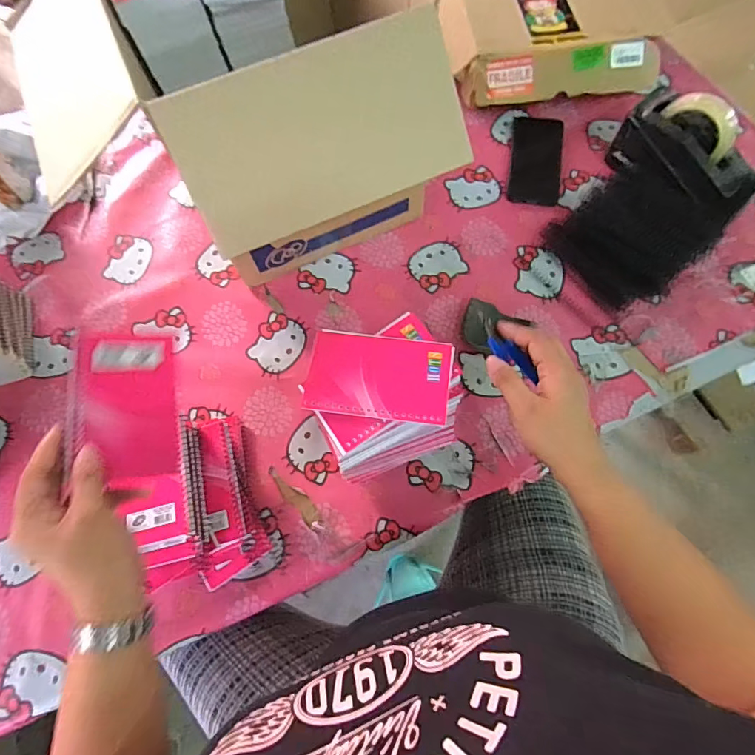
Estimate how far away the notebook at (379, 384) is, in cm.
42.5
